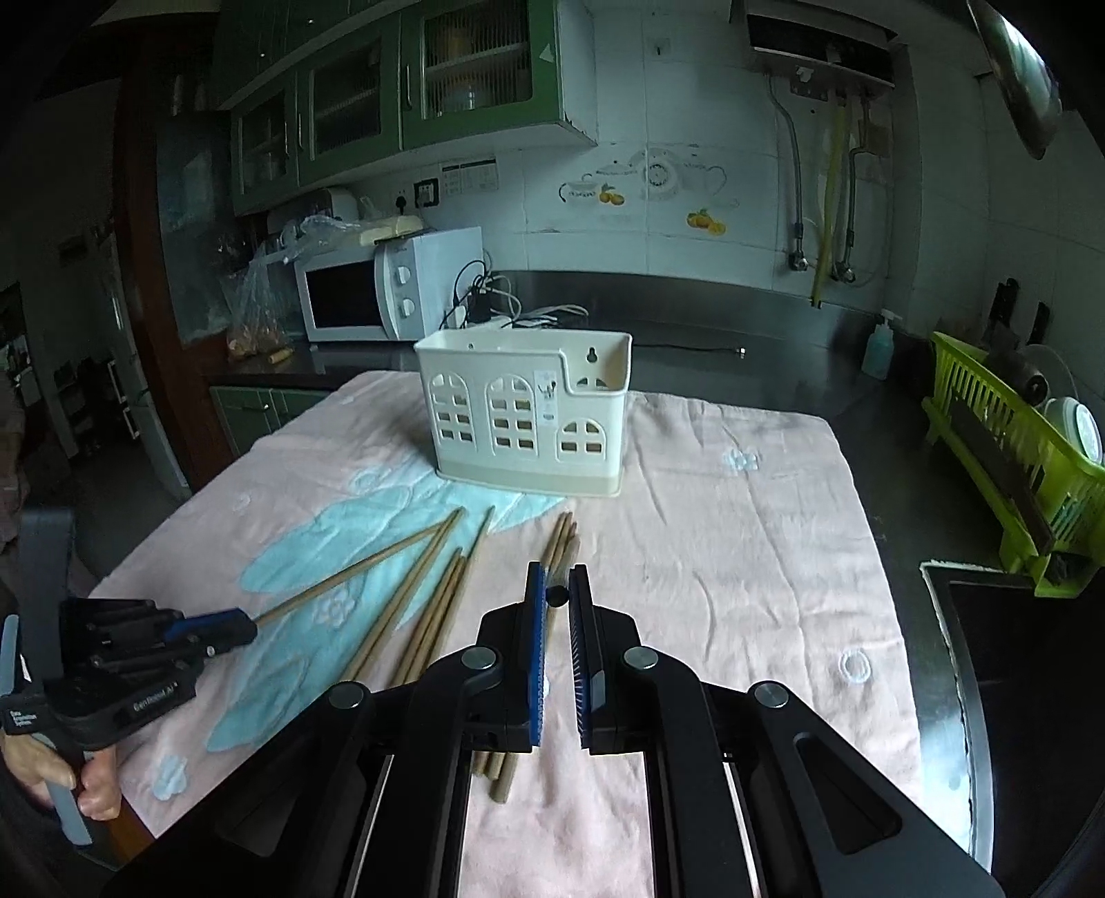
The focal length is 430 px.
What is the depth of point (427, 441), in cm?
50.9
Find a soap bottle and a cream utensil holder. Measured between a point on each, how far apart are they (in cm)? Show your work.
Soap bottle: pixel (881, 345), depth ≈ 70.9 cm
Cream utensil holder: pixel (527, 414), depth ≈ 37.2 cm
Difference across the image ≈ 79.2 cm
Depth difference = 70.9 - 37.2 = 33.7 cm
Total distance = √(difference across the image² + depth difference²) = √(79.2² + 33.7²) = 86.1 cm
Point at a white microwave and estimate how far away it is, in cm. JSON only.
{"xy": [387, 291], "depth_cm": 83.5}
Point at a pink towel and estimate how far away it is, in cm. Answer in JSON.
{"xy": [746, 552], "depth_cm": 33.0}
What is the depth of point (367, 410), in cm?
59.5
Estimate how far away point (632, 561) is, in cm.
33.3
